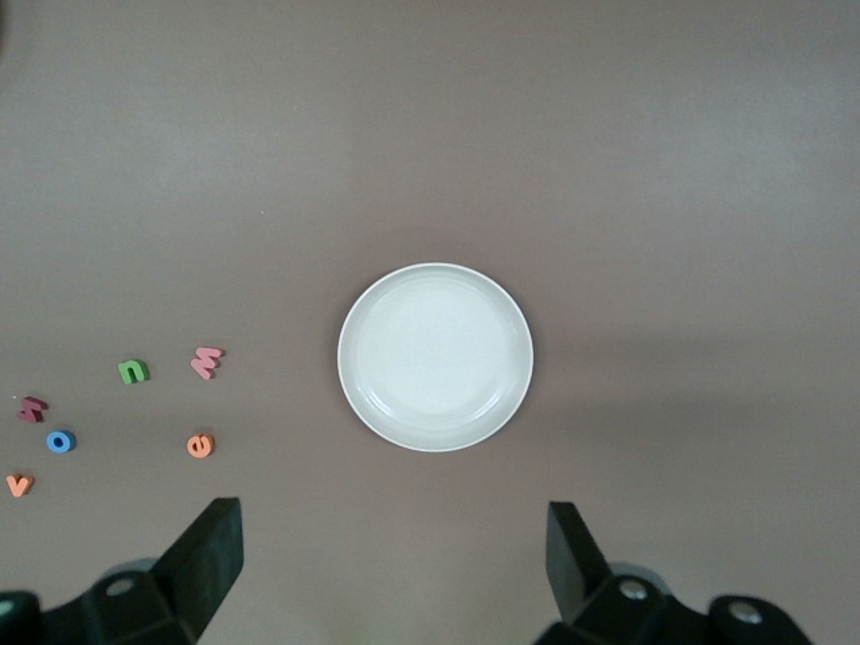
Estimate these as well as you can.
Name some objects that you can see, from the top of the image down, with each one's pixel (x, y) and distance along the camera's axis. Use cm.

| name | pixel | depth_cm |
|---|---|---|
| white plate | [434, 356] | 54.8 |
| green letter n | [132, 371] | 55.4 |
| blue letter o | [61, 441] | 57.0 |

